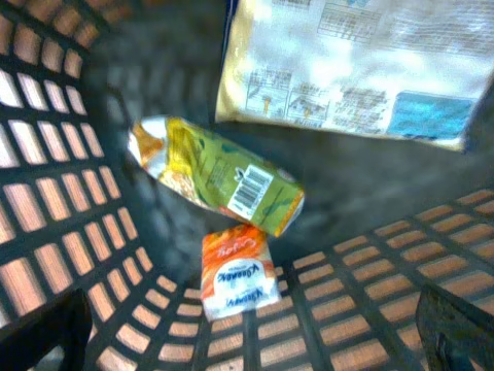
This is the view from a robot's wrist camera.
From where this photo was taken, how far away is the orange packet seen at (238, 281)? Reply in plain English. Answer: The estimated depth of the orange packet seen at (238, 281) from the camera is 23.0 cm.
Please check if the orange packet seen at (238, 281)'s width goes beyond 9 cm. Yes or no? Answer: No
